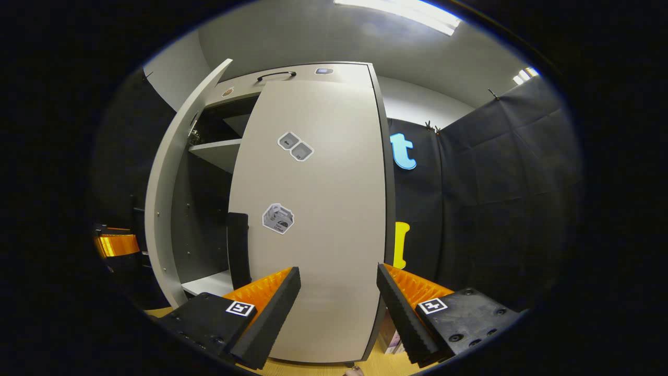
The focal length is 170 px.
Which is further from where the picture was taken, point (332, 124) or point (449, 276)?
point (449, 276)

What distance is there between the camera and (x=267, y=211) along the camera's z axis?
9.09 inches

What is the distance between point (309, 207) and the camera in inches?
9.37

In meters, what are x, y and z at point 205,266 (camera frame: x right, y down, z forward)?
(-0.426, 0.276, 0.368)

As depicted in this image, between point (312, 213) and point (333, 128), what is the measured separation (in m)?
0.167

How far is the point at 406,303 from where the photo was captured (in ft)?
0.234

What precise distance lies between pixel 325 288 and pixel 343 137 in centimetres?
27.9

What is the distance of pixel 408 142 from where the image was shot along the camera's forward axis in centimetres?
98.7

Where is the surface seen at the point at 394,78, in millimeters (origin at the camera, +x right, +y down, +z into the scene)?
(727, -1582, 1482)

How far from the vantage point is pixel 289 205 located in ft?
0.774

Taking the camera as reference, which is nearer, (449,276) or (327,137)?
(327,137)

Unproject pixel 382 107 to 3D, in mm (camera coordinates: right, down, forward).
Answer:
(99, -198, 293)

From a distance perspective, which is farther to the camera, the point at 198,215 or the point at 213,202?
the point at 213,202

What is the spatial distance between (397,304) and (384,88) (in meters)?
1.909

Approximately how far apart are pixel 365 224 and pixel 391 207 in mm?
52

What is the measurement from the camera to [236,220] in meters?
0.181

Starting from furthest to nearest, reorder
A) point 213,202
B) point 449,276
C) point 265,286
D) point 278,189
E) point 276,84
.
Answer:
point 449,276, point 213,202, point 276,84, point 278,189, point 265,286

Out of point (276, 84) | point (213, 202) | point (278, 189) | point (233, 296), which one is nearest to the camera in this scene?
point (233, 296)

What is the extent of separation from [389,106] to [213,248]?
5.517 feet

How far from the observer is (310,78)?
0.330m

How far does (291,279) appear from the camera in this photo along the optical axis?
0.121 m

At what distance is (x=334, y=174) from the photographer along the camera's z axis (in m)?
0.252

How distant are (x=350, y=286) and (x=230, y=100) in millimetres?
582
